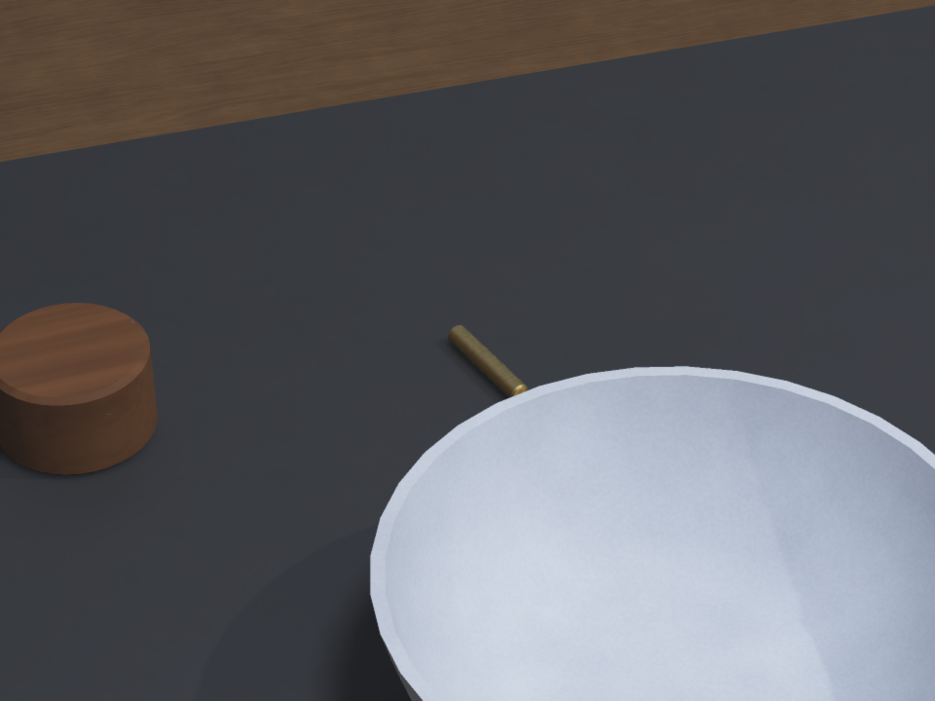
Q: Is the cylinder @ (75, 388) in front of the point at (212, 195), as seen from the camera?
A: Yes.
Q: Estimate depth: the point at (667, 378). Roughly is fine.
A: 53 cm.
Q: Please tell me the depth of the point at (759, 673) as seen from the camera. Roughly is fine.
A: 51 cm.
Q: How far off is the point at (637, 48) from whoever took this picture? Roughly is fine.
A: 221 cm.
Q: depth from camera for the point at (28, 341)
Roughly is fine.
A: 57 cm.
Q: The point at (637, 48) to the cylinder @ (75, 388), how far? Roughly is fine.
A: 170 cm.
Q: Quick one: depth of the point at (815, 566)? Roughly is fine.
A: 53 cm.
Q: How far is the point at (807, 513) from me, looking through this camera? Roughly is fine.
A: 53 cm.
